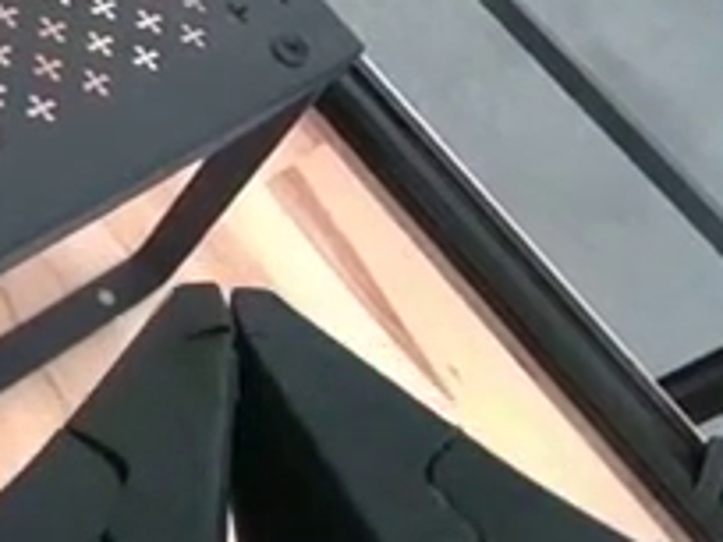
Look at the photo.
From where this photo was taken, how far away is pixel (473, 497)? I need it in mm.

70 mm.

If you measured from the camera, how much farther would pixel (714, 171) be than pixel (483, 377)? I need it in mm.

1680 mm.

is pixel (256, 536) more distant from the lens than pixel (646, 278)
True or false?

False.

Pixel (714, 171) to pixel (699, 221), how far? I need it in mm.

132 mm.

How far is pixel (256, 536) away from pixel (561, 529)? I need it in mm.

30 mm.

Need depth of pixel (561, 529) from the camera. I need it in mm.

67 mm.

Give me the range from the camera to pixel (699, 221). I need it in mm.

2046 mm.

